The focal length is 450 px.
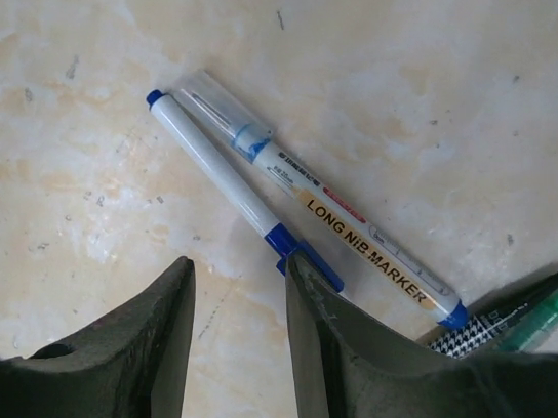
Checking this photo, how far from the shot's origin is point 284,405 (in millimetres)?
182

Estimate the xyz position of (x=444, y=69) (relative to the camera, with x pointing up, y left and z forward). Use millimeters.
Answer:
(48, -57, 155)

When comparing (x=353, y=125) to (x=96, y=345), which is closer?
(x=96, y=345)

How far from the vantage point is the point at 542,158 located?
15.2cm

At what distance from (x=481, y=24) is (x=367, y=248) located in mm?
84

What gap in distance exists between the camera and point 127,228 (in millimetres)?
187

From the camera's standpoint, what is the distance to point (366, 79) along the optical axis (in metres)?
0.16

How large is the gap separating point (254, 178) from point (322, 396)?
10.6 cm

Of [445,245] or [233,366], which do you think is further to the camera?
[233,366]

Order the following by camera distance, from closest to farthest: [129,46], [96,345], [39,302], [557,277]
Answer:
[96,345]
[557,277]
[129,46]
[39,302]

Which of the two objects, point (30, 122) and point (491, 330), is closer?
point (491, 330)

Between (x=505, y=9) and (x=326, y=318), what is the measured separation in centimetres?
12.3

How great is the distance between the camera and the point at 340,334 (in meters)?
0.08

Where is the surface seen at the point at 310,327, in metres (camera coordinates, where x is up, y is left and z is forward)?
(-0.025, -0.006, 0.094)

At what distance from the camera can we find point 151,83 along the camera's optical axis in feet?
0.58

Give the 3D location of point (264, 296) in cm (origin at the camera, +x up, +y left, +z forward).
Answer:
(-3.5, 0.6, 17.8)

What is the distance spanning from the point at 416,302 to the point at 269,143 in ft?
0.25

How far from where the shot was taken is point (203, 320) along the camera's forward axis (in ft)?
0.61

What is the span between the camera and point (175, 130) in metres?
0.17

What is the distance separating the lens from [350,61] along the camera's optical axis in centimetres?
16.0

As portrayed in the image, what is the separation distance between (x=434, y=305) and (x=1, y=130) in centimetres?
19.6

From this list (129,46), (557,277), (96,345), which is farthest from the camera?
(129,46)

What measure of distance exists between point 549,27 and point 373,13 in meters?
0.06
